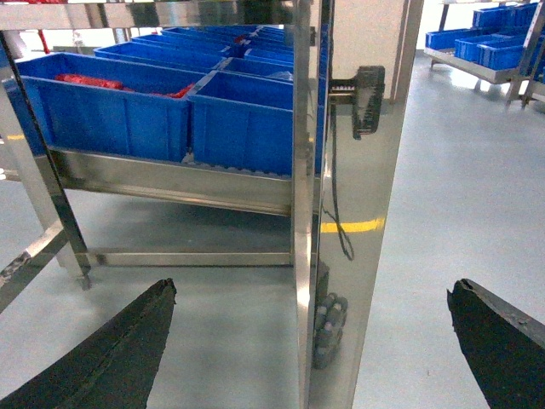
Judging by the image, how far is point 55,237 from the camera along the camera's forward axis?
0.768m

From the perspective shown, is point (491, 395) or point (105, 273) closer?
point (491, 395)

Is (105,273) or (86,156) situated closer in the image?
(86,156)

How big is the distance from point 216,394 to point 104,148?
2.105 feet

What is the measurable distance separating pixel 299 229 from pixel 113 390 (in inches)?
26.68

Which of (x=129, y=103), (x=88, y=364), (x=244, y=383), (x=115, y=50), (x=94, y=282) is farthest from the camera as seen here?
(x=115, y=50)

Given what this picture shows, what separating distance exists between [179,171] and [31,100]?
37.3 cm

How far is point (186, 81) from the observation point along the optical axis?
1081mm

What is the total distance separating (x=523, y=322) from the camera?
7.7 centimetres

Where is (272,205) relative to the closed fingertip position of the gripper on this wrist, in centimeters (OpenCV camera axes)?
(-2.6, -3.9, 79.5)

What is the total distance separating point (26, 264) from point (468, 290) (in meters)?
0.823

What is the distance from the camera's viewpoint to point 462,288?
0.093 m

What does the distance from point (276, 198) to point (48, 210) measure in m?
0.531

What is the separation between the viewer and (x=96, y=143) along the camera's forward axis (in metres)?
0.859

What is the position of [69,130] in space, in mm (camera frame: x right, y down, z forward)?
(-517, -201, 842)

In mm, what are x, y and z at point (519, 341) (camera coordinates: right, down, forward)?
(52, 28, 73)

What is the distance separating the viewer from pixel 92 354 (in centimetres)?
7.1

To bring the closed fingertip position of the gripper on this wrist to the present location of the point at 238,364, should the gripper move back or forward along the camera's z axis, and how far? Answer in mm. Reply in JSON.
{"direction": "forward", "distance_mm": 621}

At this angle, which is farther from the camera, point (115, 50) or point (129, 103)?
point (115, 50)

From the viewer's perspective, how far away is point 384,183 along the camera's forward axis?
0.617 ft

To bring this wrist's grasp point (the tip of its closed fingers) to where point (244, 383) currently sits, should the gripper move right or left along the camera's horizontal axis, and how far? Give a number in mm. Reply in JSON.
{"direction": "left", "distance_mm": 77}

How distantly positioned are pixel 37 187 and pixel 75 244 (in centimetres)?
16.3

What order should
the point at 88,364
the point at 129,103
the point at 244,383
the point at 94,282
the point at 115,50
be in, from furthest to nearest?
1. the point at 115,50
2. the point at 94,282
3. the point at 129,103
4. the point at 244,383
5. the point at 88,364

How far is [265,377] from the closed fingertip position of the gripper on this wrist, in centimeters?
67.4

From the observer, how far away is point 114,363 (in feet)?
0.241

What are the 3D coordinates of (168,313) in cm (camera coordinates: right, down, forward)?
(-3.2, 3.0, 10.0)

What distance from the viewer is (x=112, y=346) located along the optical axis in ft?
0.241
